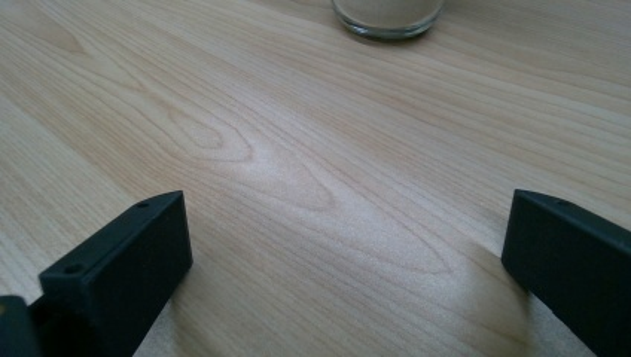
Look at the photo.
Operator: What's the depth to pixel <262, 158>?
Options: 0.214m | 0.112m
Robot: 0.112m
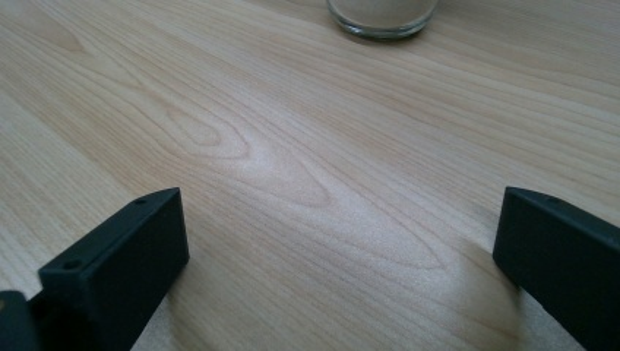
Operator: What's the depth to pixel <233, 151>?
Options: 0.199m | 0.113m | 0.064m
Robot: 0.113m
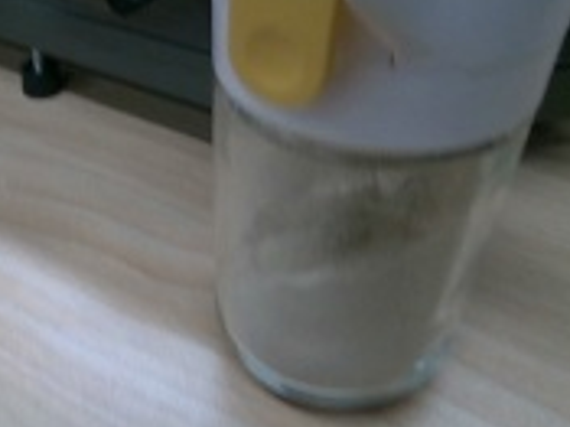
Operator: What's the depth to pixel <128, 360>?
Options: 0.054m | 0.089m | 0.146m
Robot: 0.146m
